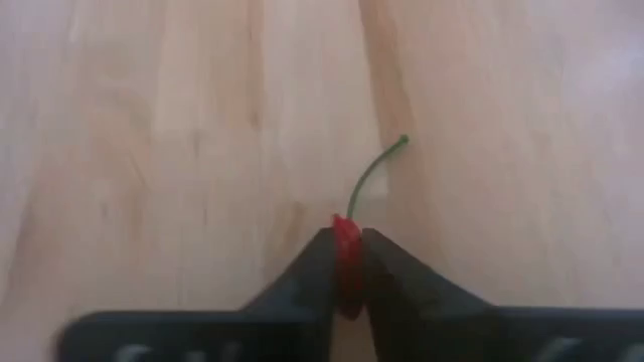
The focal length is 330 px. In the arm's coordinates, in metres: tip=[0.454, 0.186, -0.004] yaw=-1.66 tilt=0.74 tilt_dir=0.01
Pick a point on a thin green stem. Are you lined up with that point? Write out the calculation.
Thin green stem: pixel (363, 176)
Spot straight below the gripper: (350, 241)
Gap right in the image ≈ 0.006 m
Gap up in the image ≈ 0.024 m
Image right, in the arm's axes = (cos(yaw), sin(yaw)) = (cos(-1.66), sin(-1.66)) = (-0.089, -0.996)
Image up, in the arm's axes = (-sin(yaw), cos(yaw)) = (0.996, -0.089)
Move = gap right × image right + gap up × image up = 0.006 × (-0.089, -0.996) + 0.024 × (0.996, -0.089) = (0.023, -0.008) m
Goal = tip + move = (0.454, 0.186) + (0.023, -0.008) = (0.477, 0.178) m
Distance to move = √(0.023² + (-0.008)²) = 0.024 m
Lined up (within 0.02 m)? 0.024 ≥ 0.02, so no
